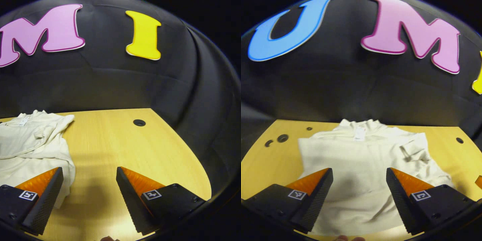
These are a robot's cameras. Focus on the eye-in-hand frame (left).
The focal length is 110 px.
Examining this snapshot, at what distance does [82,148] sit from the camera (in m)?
0.301

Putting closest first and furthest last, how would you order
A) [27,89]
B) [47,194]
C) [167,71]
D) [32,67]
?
[47,194], [32,67], [27,89], [167,71]

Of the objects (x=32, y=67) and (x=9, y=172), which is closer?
(x=9, y=172)

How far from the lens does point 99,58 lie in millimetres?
326

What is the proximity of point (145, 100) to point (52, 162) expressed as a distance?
0.521 m

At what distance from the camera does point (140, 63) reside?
0.386 m

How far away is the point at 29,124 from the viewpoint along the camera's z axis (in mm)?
337

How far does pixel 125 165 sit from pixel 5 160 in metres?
0.372

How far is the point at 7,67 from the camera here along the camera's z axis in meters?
0.184

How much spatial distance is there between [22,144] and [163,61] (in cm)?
69.4

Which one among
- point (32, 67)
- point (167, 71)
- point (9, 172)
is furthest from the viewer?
point (167, 71)

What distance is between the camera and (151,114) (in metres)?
0.547

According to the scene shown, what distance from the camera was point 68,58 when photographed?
0.289 meters

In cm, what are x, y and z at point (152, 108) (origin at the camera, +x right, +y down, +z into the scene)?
(19.3, -7.6, 61.7)

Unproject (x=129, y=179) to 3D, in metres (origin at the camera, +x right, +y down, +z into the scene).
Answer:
(0.016, 0.076, 0.108)

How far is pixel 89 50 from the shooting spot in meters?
0.291

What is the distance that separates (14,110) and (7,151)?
30.6cm

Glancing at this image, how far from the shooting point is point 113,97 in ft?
1.599

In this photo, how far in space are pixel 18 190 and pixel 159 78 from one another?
0.593m

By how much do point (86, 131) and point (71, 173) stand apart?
193mm

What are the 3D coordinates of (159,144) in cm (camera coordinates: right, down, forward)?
(14.5, 9.1, 36.1)

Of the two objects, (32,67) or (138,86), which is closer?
(32,67)
